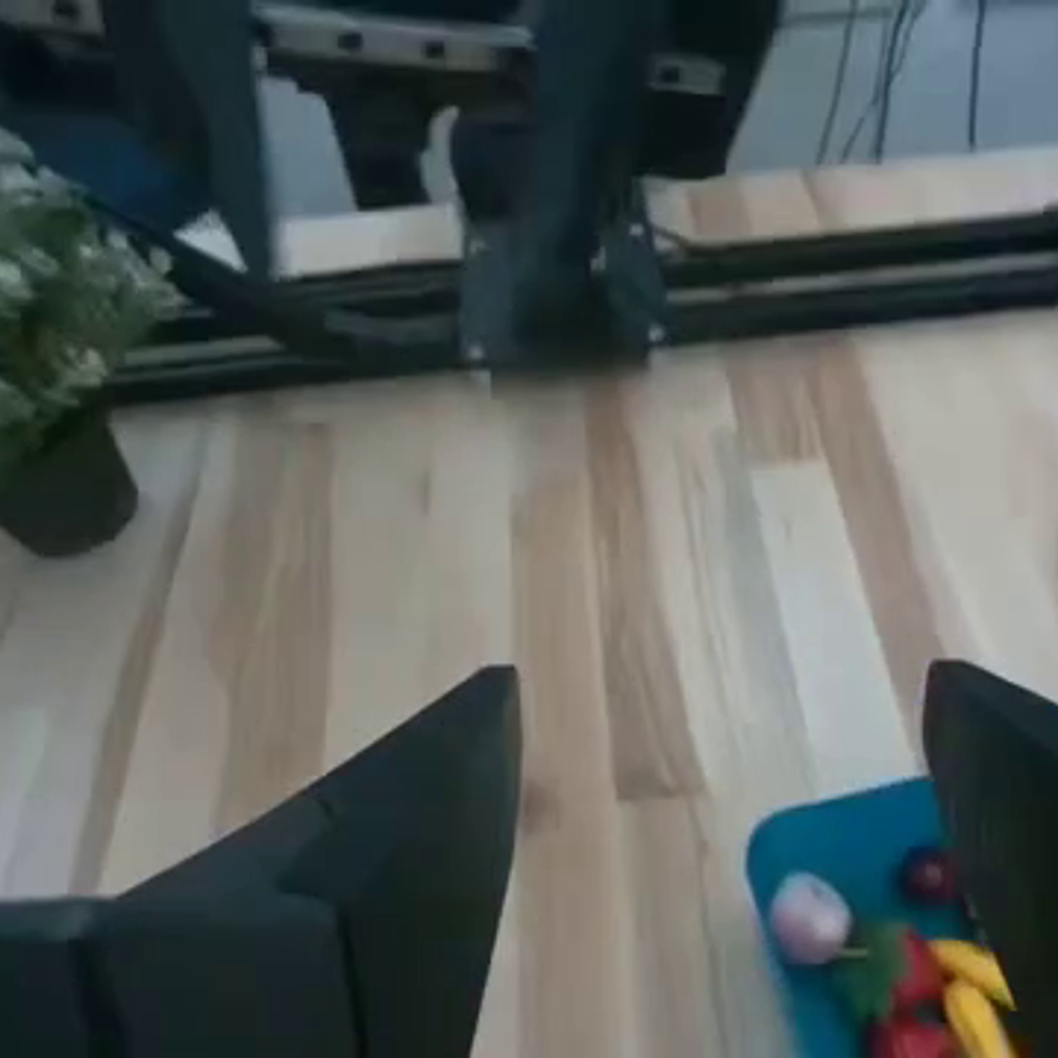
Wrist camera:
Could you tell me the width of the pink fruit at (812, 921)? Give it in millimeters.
about 30 millimeters
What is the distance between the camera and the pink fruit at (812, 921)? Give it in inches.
about 13.6 inches
